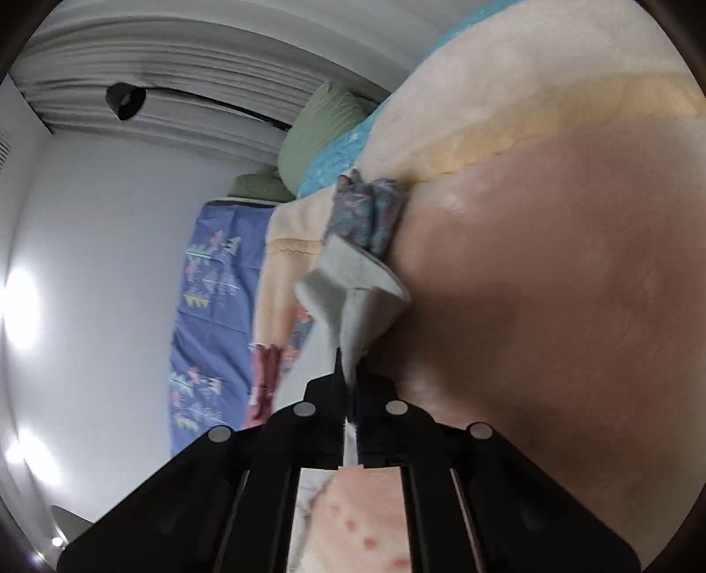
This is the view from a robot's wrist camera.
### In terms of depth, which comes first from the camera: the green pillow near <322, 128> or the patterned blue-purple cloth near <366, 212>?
The patterned blue-purple cloth.

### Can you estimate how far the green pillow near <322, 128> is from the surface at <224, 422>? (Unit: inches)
46.1 inches.

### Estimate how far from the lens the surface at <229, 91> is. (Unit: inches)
28.0 inches.

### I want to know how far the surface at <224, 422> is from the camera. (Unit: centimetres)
98.6 centimetres.

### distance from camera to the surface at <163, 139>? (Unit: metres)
1.023 metres.

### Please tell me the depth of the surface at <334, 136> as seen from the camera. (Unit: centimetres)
62.1 centimetres.

